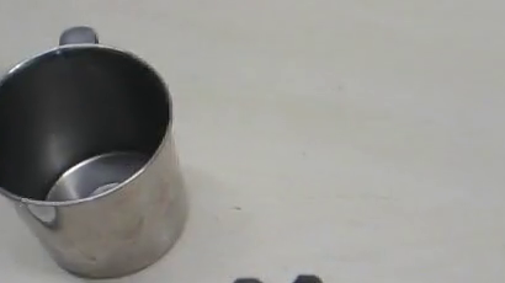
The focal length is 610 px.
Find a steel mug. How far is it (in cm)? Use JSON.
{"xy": [72, 139], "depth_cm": 32.8}
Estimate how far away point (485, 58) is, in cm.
40.4
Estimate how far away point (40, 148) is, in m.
0.313
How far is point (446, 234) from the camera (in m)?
0.331
